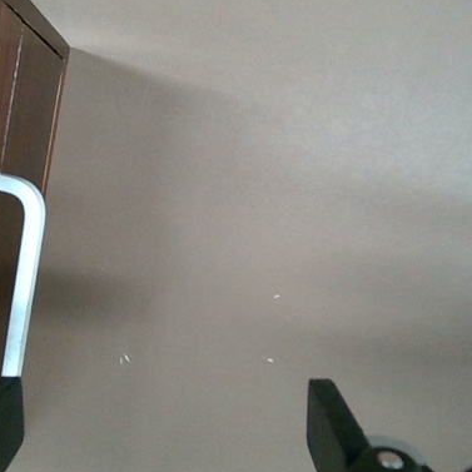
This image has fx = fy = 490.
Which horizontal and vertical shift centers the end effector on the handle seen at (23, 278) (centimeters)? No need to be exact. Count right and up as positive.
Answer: [-7, +3]
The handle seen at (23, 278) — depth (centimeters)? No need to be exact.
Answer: 24
